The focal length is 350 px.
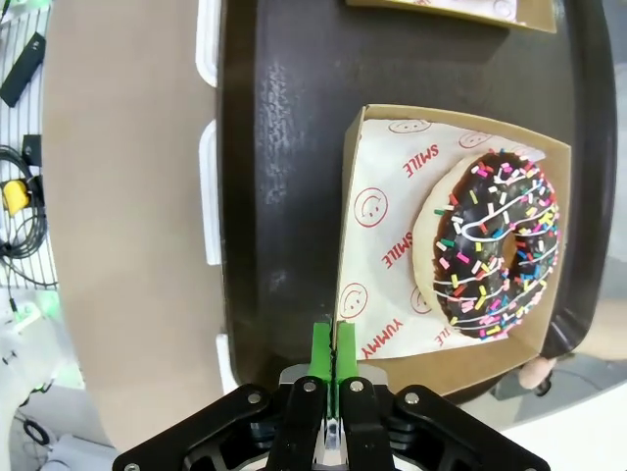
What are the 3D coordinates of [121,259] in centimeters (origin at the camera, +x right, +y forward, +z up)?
(-26.1, 43.4, -2.1)

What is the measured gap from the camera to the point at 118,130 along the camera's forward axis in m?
0.393

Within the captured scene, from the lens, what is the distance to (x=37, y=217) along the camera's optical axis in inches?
20.84

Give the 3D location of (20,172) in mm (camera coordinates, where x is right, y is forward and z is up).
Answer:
(-568, 505, 139)

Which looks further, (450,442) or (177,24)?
(177,24)

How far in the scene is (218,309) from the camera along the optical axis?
1.517ft

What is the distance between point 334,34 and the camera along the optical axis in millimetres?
226

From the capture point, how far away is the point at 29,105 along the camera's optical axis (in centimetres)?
48.7

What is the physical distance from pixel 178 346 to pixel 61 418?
1.864 meters

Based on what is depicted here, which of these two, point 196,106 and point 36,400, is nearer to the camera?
point 196,106

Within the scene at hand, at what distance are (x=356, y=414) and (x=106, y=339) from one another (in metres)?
0.503

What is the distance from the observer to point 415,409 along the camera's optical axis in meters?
0.091

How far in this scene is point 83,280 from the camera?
436 millimetres

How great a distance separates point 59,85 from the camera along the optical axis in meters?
0.365

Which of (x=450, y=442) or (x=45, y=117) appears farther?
(x=45, y=117)

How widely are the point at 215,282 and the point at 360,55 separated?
0.332 m

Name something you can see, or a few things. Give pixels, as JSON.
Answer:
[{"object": "sprinkled chocolate donut", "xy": [500, 246]}]

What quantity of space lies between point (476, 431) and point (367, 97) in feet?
0.731
